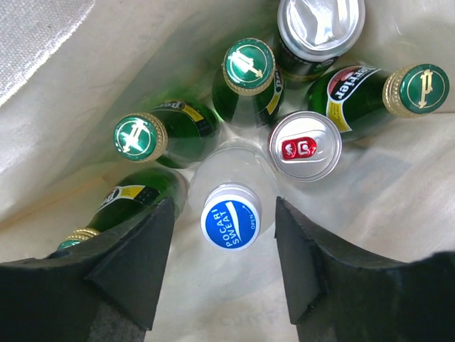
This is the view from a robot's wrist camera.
I'm wondering whether the red-marked can at pixel (306, 140) is less wide than 7.1 cm. Return a boolean.
True

Out of the translucent Pocari Sweat bottle at pixel (232, 194) and the green bottle at pixel (144, 188), which one is the farther away?
Looks like the green bottle.

Tell me the distance between the Perrier bottle at pixel (359, 96) and the red-marked can at pixel (306, 140). No need to be exact.
It's about 5 cm.

